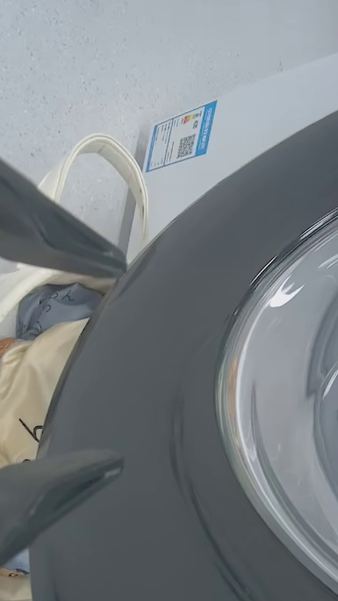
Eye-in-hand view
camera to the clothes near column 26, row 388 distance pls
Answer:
Around 13.3in.
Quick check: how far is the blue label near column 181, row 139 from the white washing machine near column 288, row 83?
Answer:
Around 5.8in.
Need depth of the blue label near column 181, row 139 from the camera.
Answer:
Around 23.0in.
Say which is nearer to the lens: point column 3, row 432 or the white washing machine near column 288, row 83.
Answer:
Point column 3, row 432.
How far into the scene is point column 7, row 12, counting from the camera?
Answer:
Around 20.7in.
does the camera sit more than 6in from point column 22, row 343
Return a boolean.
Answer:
True
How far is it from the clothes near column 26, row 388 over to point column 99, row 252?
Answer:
Around 10.7in.
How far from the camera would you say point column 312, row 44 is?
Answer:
Around 40.5in.
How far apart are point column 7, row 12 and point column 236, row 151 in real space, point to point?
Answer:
Around 11.7in.
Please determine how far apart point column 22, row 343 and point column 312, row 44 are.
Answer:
Around 38.9in.
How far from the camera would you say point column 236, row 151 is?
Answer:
Around 20.0in.
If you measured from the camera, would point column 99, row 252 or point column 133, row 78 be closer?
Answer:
Point column 99, row 252.
